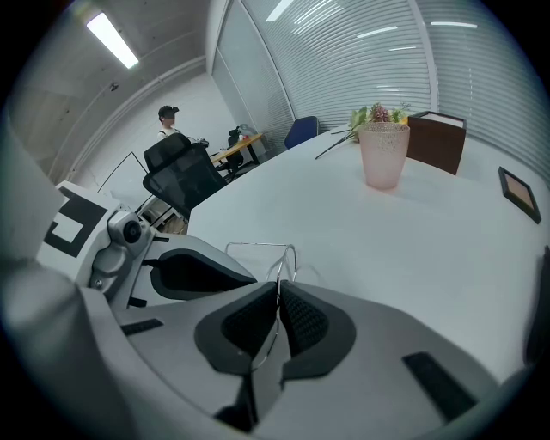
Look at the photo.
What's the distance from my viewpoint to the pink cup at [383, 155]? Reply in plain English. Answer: The z-distance from the camera to the pink cup at [383, 155] is 139 mm.
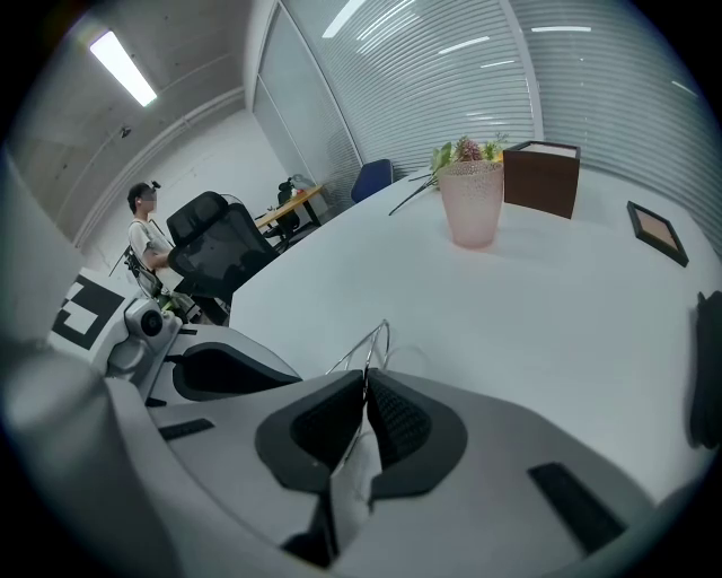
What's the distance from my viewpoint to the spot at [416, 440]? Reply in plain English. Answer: The z-distance from the camera to the spot at [416, 440] is 52 mm.
